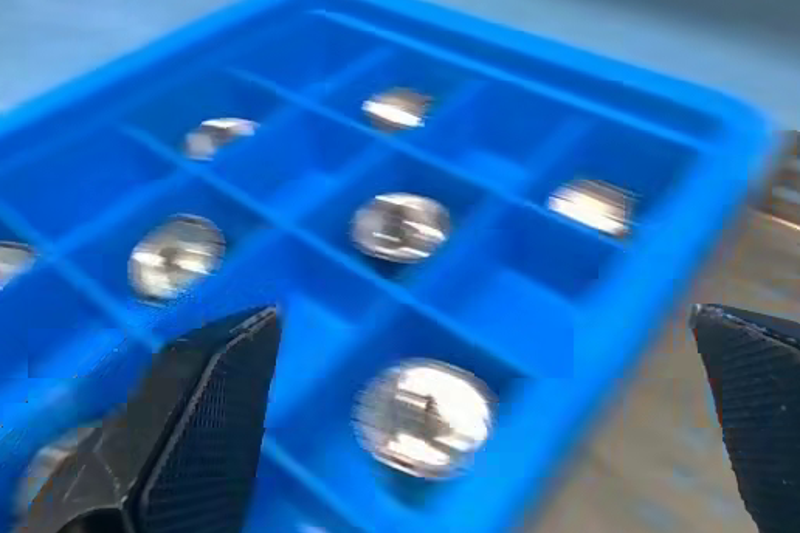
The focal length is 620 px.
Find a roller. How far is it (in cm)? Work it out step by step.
Position in the image: (425, 416)
Edges: (395, 470), (448, 365)
Apparent size = √((448 − 395)² + (470 − 365)²) = 118 px
Real size ≈ 3.9 cm
Distance from the camera = focal length × real size ÷ apparent size = 620 × 3.9 ÷ 118 = 20.5 cm
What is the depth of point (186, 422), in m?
0.07
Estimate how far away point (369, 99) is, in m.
0.31
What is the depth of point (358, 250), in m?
0.27
